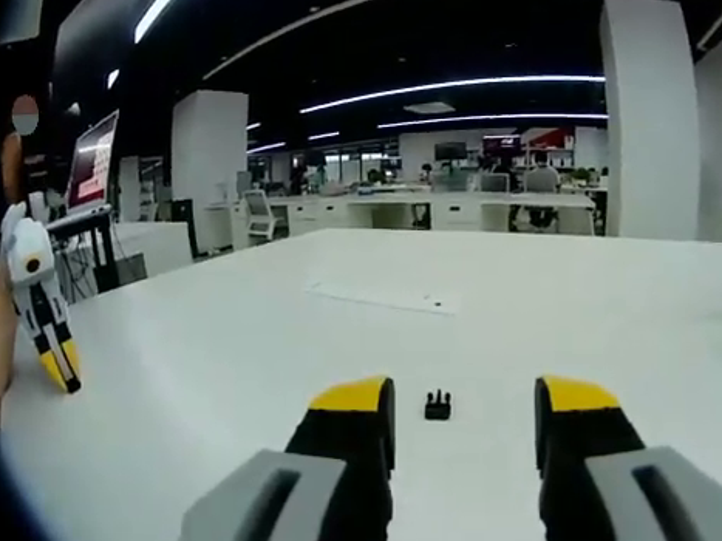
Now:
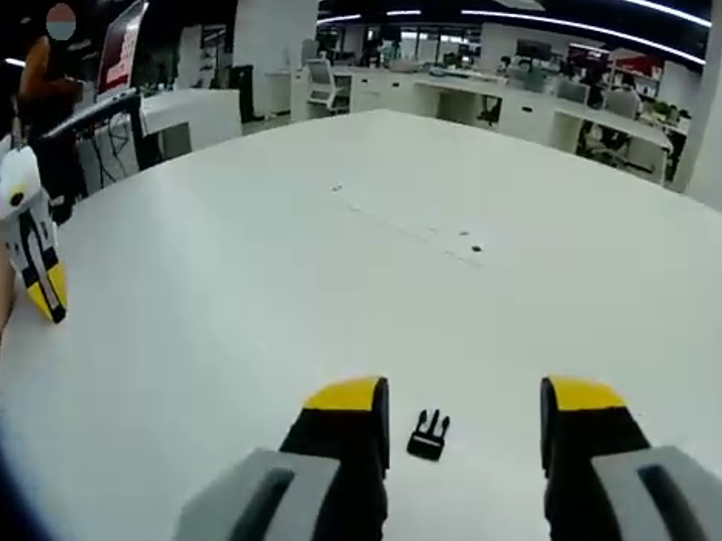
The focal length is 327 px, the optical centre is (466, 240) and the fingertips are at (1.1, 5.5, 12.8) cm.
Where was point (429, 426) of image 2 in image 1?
[436, 399]
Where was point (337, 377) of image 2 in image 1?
[340, 381]
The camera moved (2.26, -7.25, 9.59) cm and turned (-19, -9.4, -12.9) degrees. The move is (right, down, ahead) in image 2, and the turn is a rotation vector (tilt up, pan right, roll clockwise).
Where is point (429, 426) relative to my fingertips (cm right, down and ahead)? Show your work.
Same point in image 1: (436, 399)
Lens distortion: large, but it has little effect on this depth
Without the rotation = (436, 399) rotated by (19, 9.4, 12.9) degrees = (470, 276)
Parallax in y = 276 - 426 = -150 px
Pixels from centre = 276 - 240 = 36 px
Depth = (focal length * move down - pixels from centre * move ahead) / parallax = (327 * (-7.25) - 36 * 9.59) / (-150) = (-2370.75 - 345.24) / (-150) = -2715.99 / (-150) = 18.1 cm
Right of the camera ~ -2.3 cm
Down from the camera ~ 11.7 cm
From the fingertips = (right, down, depth) - fingertips = (-2.3, 11.7, 18.1) - (1.1, 5.5, 12.8) = (-3.4, 6.2, 5.3) cm
Would closing now pinch that exact spot? no
